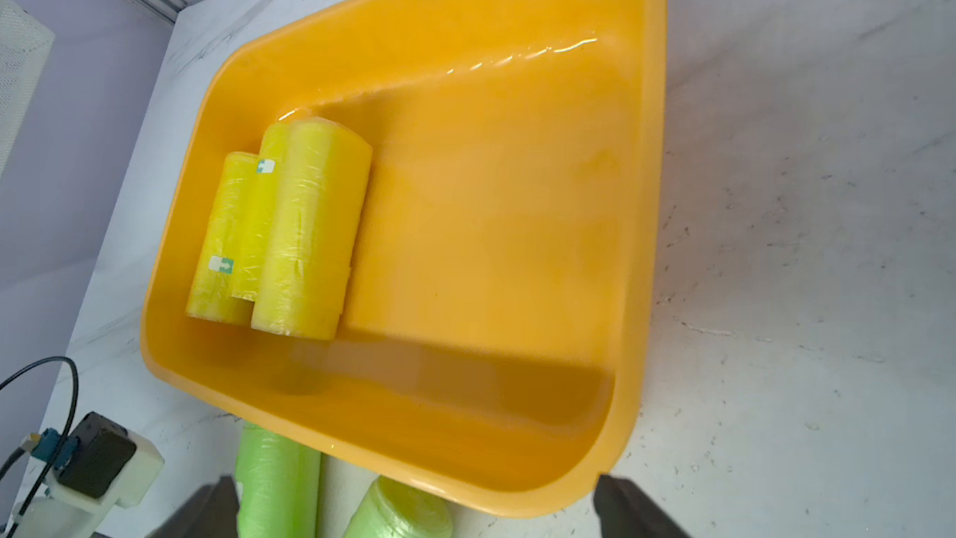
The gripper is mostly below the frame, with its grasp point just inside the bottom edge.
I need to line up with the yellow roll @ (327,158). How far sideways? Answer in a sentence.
The sideways correction needed to align the end effector with the yellow roll @ (327,158) is 6 cm left.

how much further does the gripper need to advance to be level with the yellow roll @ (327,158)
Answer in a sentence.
Looking down the gripper's axis, the fingertips are behind the yellow roll @ (327,158) by 24 cm.

